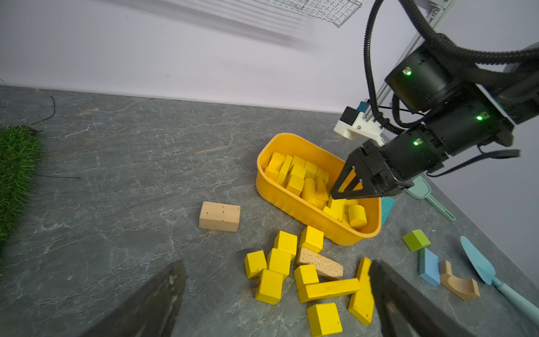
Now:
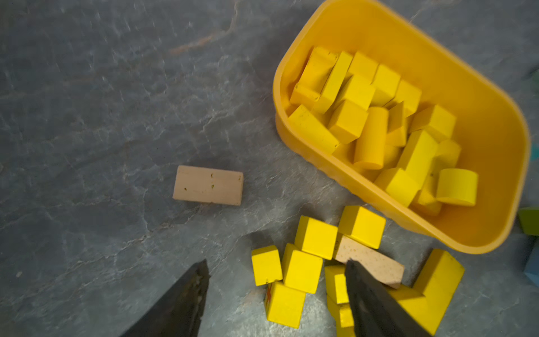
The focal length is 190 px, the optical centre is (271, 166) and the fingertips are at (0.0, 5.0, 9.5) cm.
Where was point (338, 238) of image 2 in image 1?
[300, 249]
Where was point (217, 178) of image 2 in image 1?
[226, 208]
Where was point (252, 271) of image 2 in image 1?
[245, 273]
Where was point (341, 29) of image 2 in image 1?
[285, 145]
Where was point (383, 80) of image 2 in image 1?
[309, 167]
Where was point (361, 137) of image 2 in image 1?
[303, 191]
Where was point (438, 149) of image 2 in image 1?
[346, 201]
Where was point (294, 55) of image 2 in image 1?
[265, 152]
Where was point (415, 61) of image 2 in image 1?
[321, 159]
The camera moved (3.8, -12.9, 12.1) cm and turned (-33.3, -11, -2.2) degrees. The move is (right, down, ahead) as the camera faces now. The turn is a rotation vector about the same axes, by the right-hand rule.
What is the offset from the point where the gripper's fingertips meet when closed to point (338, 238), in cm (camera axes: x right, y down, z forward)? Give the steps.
In image 1: (300, 249)
Lens distortion: small
Without the rotation = (300, 249) rotated by (33.3, 11, 2.2) degrees = (335, 136)
Disparity in y = 136 - 238 = -102 px
Pixels from centre = 136 - 166 = -30 px
Depth = (focal length * move down - pixels from centre * move ahead) / disparity = (190 * (-12.9) - (-30) * 12.1) / (-102) = (-2451 - (-363)) / (-102) = -2088 / (-102) = 20.5 cm
Right of the camera ≈ 7.3 cm
Down from the camera ≈ 7.3 cm
Offset = (right, down, depth) - fingertips = (7.3, 7.3, 20.5) - (0.0, 5.0, 9.5) = (7.3, 2.3, 11.0) cm
Between the fingers? no
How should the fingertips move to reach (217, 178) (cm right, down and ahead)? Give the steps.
In image 1: (226, 208)
Lens distortion: small
Without the rotation = (226, 208) rotated by (33.3, 11, 2.2) degrees = (264, 93)
Disparity in y = 93 - 178 = -85 px
Pixels from centre = 93 - 166 = -73 px
Depth = (focal length * move down - pixels from centre * move ahead) / disparity = (190 * (-12.9) - (-73) * 12.1) / (-85) = (-2451 - (-883.3)) / (-85) = -1567.7 / (-85) = 18.4 cm
Right of the camera = (x - centre x) * depth / focal length = (217 - 271) * 18.4 / 190 = -5.2 cm
Down from the camera = (y - centre y) * depth / focal length = (178 - 166) * 18.4 / 190 = 1.2 cm
Offset = (right, down, depth) - fingertips = (-5.2, 1.2, 18.4) - (0.0, 5.0, 9.5) = (-5.2, -3.8, 8.9) cm
Between the fingers? no
